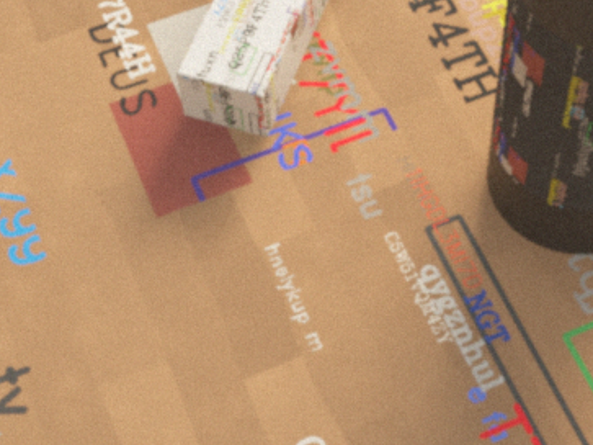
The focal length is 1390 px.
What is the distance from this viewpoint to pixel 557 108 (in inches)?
22.33

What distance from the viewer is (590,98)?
55.2cm

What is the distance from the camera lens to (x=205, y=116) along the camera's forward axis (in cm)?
70.5

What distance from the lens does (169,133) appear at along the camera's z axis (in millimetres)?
706

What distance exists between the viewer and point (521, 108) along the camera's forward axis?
1.931 ft

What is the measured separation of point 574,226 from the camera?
2.088ft

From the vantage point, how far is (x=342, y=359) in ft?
2.090

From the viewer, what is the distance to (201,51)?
2.252 feet

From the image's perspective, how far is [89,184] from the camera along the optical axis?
0.693m
